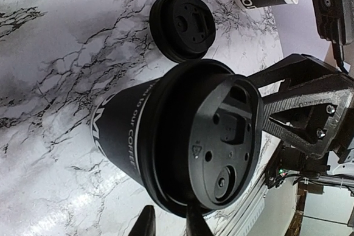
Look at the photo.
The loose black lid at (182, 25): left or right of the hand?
Right
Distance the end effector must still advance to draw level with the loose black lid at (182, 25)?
17.2 centimeters
